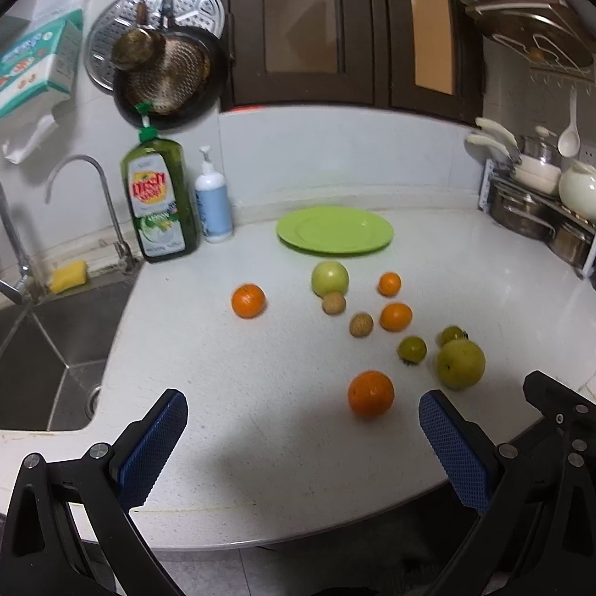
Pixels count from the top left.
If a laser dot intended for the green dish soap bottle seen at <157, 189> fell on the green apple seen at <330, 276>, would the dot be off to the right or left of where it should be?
right
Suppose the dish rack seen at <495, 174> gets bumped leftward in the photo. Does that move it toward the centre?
yes
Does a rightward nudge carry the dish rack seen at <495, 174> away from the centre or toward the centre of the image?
away from the centre
